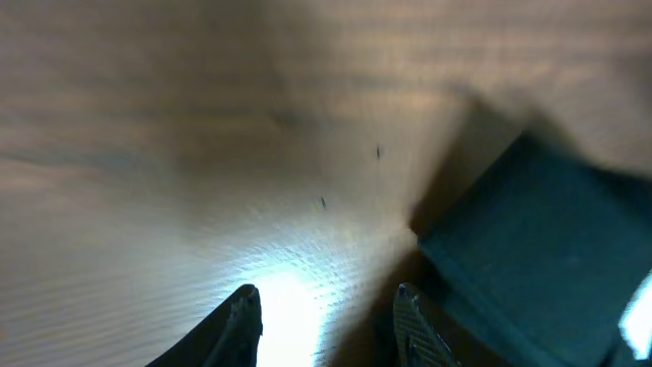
Distance of the spot at pixel column 412, row 156 from the lens?
[A] 6.7 inches
[B] 12.8 inches
[A] 6.7 inches
Along the viewing direction, how far away is the spot at pixel column 32, row 239?
[A] 5.3 inches
[B] 8.7 inches
[A] 5.3 inches
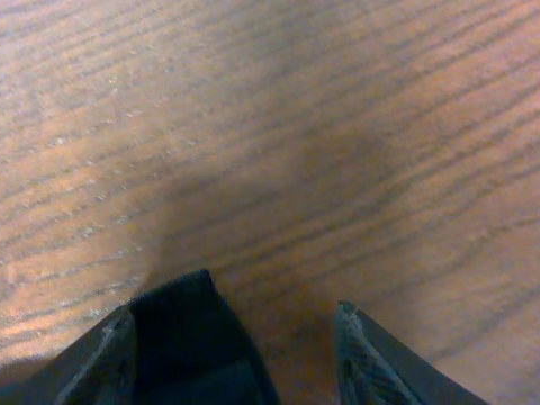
Distance of the spot at pixel column 266, row 37 from the lens?
[A] 9.3 inches
[B] 4.7 inches
[B] 4.7 inches
Along the viewing direction, how far away is the spot at pixel column 133, row 190?
[A] 7.0 inches
[B] 4.3 inches
[B] 4.3 inches
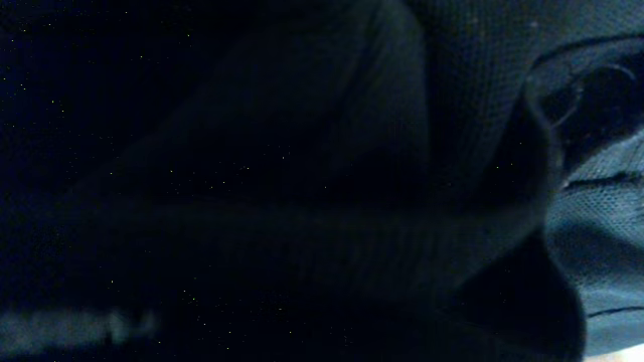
Distance of the spot at pixel column 333, row 277 from the lens?
[A] 7.7 inches
[B] 2.5 inches
[C] 4.4 inches
[D] 13.6 inches
[B] 2.5 inches
Along the viewing direction, how far away is the spot at pixel column 553, row 70?
[A] 5.0 inches
[B] 3.0 inches
[B] 3.0 inches
